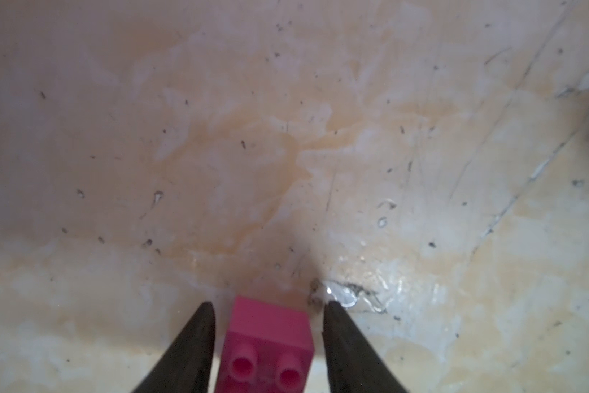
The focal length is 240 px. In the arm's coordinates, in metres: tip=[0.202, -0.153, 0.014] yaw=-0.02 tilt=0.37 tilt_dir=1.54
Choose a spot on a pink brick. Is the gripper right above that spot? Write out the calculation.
Pink brick: at (267, 339)
Going straight down, the gripper lands at: (267, 316)
Gap right in the picture ≈ 0.000 m
Gap up in the picture ≈ 0.000 m
Picture right, in the arm's axes = (cos(yaw), sin(yaw)) = (cos(-0.02), sin(-0.02)) = (1.000, -0.020)
Picture up, in the arm's axes = (-sin(yaw), cos(yaw)) = (0.020, 1.000)
Move = gap right · picture right + gap up · picture up = 0.000 · (1.000, -0.020) + 0.000 · (0.020, 1.000) = (0.000, 0.000) m
Target = tip + move = (0.202, -0.153) + (0.000, 0.000) = (0.202, -0.153) m
Distance to move = √(0.000² + 0.000²) = 0.000 m
Lined up (within 0.02 m)? 0.000 < 0.02, so yes
